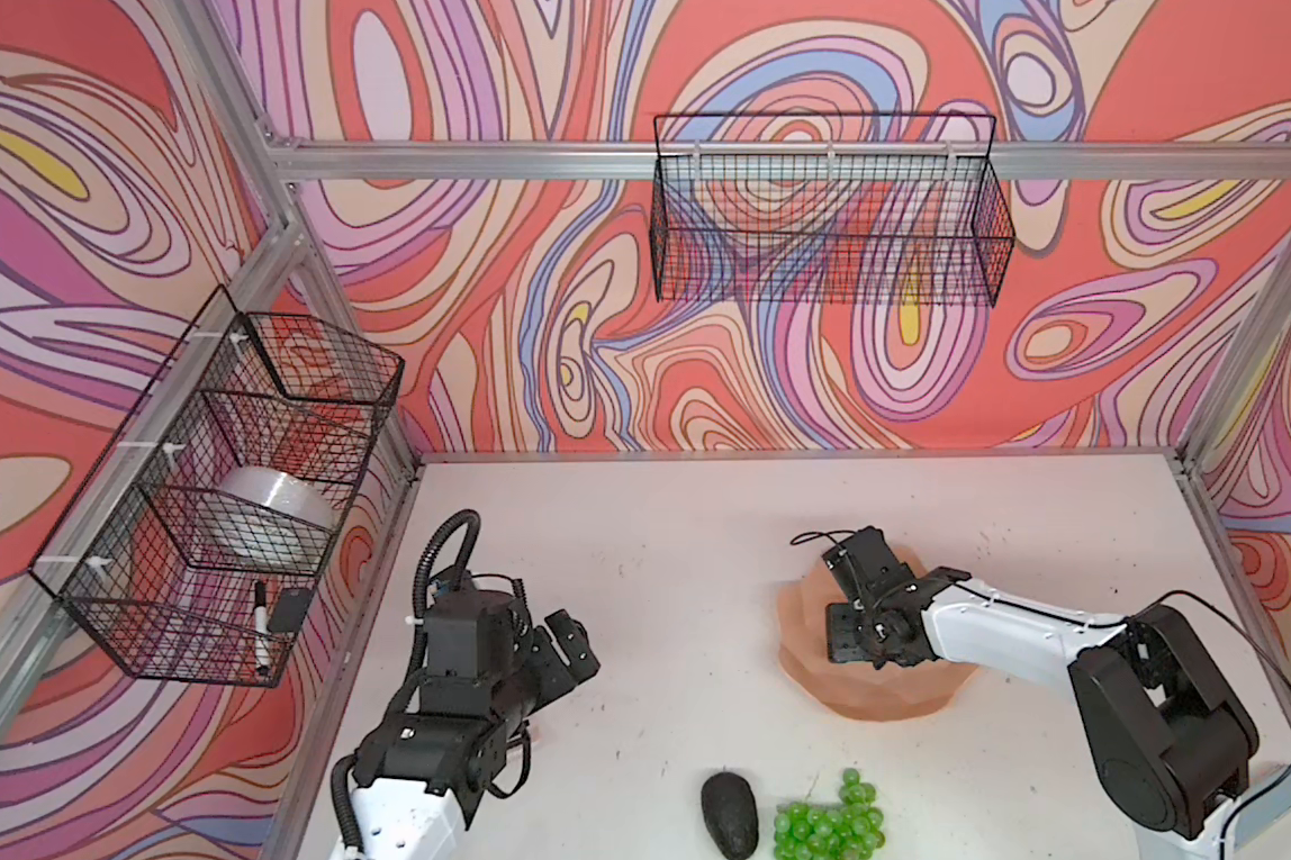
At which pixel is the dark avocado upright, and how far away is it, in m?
(730, 811), 0.840 m
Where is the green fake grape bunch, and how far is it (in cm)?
(815, 844), 80.5 cm
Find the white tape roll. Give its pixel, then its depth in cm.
(288, 504), 73.7 cm
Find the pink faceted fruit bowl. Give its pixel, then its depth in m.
(863, 689), 0.982 m
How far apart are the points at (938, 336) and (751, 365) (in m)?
0.263
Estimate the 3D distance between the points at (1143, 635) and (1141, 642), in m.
0.005
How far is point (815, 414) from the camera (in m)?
1.235
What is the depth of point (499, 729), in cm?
59.1
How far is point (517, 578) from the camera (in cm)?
70.1
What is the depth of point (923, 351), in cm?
115.7
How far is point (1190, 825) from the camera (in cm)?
54.6
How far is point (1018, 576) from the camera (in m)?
1.103
